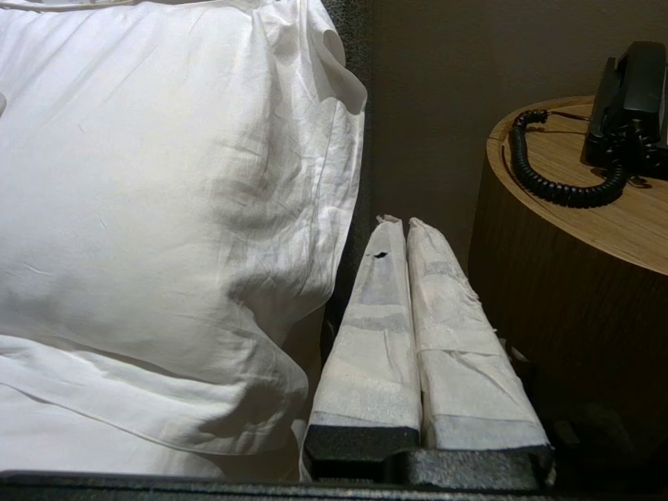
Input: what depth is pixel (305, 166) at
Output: about 16.8 inches
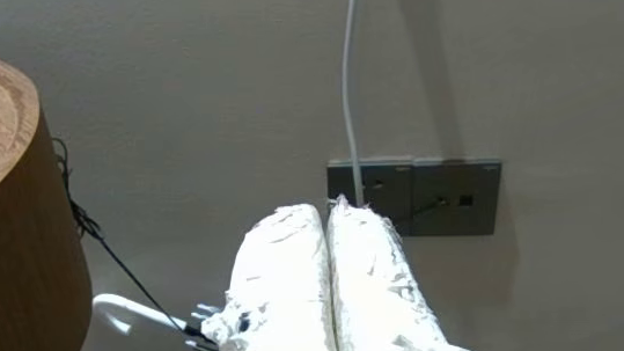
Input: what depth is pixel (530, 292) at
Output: about 33.8 inches
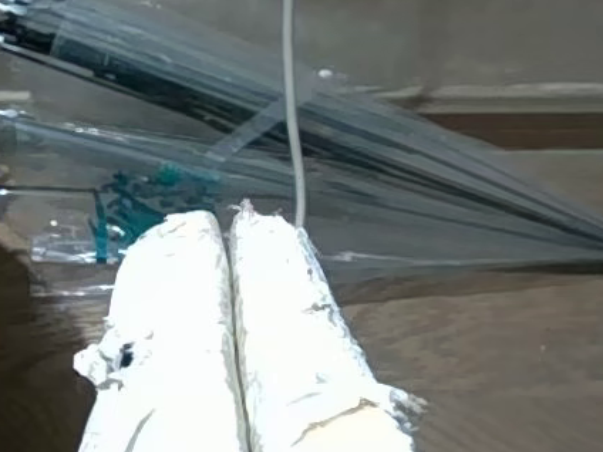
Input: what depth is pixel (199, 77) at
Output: about 27.5 inches
